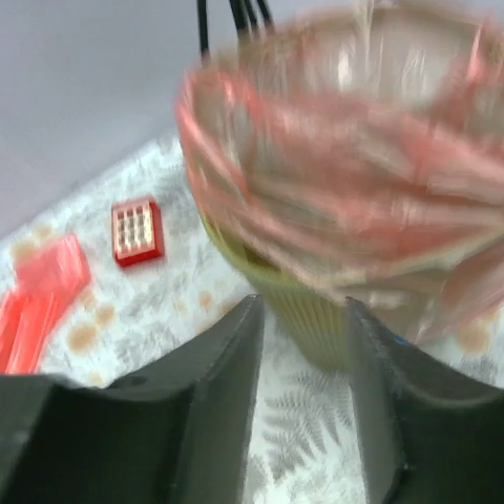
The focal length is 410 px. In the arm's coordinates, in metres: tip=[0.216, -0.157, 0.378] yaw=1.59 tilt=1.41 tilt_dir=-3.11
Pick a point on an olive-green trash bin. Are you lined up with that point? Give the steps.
Olive-green trash bin: at (313, 320)
Where the gripper would land if lowered straight down: (336, 435)
Offset right in the picture ≈ -0.007 m
Offset up in the picture ≈ 0.050 m
Picture right, in the arm's axes = (cos(yaw), sin(yaw)) = (cos(1.59), sin(1.59)) = (-0.019, 1.000)
Picture up, in the arm's axes = (-sin(yaw), cos(yaw)) = (-1.000, -0.019)
Move = offset right · picture right + offset up · picture up = -0.007 · (-0.019, 1.000) + 0.050 · (-1.000, -0.019) = (-0.050, -0.008) m
Target = tip + move = (0.216, -0.157) + (-0.050, -0.008) = (0.166, -0.165) m
Length of the move = √((-0.050)² + (-0.008)²) = 0.051 m
Lined up (within 0.02 m)? 0.051 ≥ 0.02, so no
